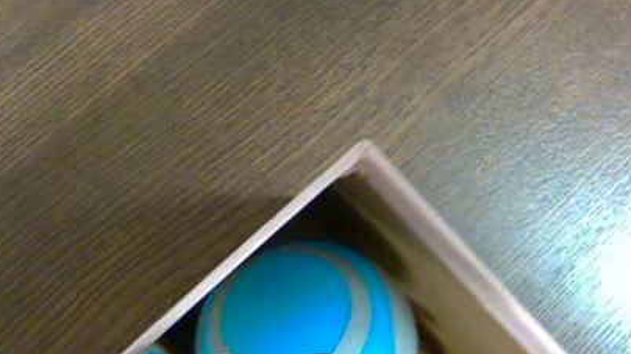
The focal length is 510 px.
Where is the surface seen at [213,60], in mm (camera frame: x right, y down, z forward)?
(-44, -49, 214)

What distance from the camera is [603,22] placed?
250 mm

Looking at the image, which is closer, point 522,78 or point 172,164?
point 172,164

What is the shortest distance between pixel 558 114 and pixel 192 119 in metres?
0.163

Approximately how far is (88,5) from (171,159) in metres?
0.075

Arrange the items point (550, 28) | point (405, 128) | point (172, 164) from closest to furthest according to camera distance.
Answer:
point (172, 164) → point (405, 128) → point (550, 28)

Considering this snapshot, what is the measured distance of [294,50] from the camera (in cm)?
22.1

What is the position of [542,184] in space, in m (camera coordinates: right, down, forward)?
(0.100, 0.004, 0.231)

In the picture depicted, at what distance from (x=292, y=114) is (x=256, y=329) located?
107 mm

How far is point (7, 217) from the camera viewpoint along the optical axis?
189mm

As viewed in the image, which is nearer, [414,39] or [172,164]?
[172,164]

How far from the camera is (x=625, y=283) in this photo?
231 millimetres

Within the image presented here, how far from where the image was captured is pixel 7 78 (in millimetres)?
198

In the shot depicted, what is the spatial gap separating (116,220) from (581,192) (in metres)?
0.201

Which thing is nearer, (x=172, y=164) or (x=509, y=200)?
(x=172, y=164)

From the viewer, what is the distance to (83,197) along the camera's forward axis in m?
0.196

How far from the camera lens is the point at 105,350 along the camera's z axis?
18.8 cm

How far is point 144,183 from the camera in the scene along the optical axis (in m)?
0.201

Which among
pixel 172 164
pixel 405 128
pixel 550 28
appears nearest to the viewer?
pixel 172 164

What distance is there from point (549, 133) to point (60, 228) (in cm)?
21.3

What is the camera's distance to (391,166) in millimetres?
221

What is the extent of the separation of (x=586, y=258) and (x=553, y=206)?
0.087 ft

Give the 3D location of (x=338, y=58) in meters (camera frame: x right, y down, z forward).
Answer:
(0.009, -0.051, 0.224)
